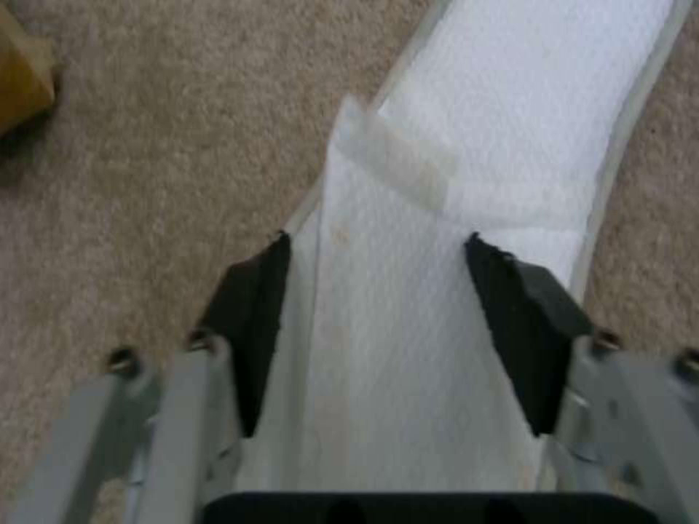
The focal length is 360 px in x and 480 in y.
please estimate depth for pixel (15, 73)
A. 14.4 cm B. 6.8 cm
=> A
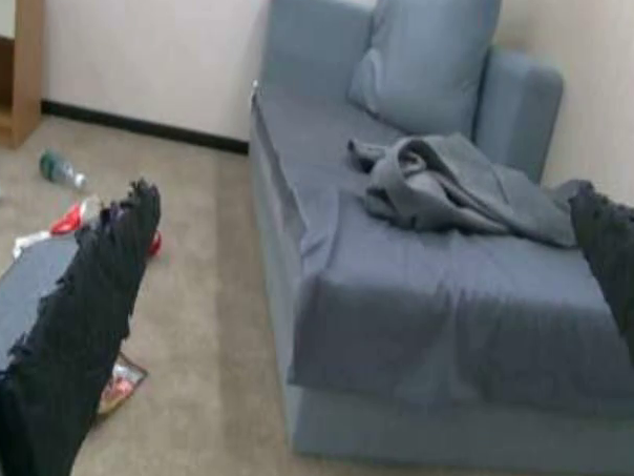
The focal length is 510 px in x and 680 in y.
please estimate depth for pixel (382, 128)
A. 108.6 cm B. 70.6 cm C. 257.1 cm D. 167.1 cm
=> D
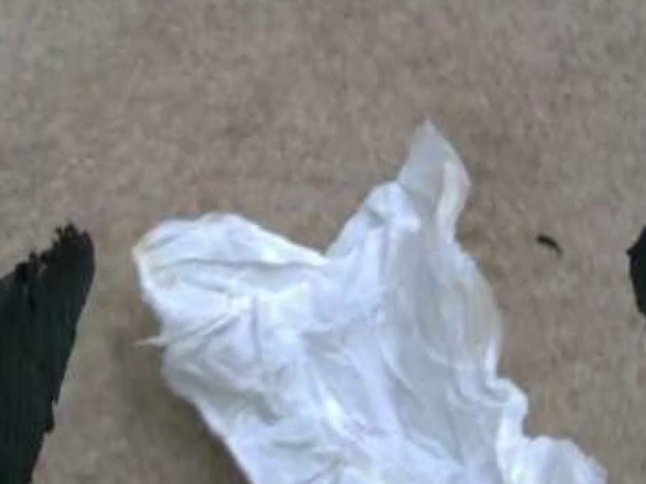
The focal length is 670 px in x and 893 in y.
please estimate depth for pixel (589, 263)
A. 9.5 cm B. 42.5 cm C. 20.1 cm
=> C
